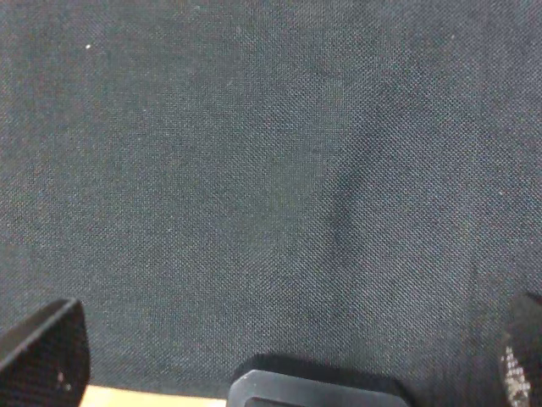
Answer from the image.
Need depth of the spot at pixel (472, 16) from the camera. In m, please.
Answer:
0.306m
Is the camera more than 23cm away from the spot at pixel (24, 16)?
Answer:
yes
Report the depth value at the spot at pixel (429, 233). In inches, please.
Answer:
12.1in
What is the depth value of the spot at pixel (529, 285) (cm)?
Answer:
30.1cm
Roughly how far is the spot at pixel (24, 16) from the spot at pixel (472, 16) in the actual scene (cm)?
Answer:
27.3cm
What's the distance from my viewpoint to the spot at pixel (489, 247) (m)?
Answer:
0.304m
